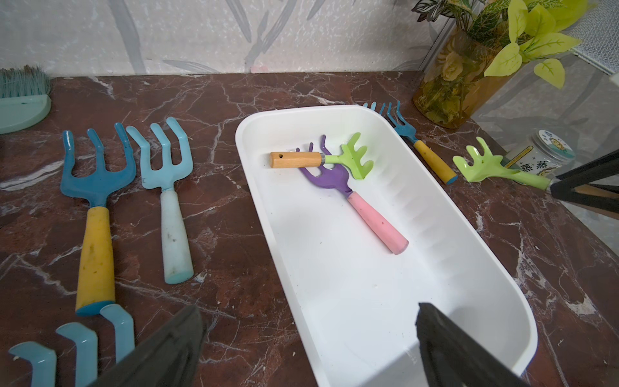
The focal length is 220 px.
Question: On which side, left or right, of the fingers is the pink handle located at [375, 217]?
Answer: right

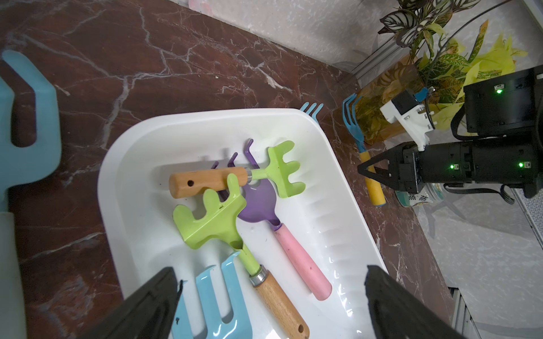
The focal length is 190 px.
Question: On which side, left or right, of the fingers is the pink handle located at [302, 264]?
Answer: right

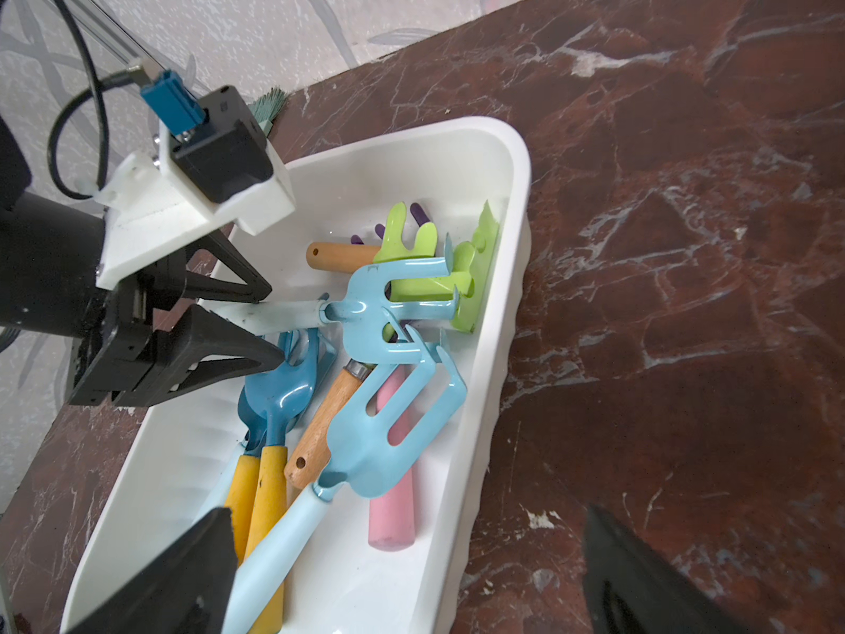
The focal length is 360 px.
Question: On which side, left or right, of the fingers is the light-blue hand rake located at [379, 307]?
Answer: left

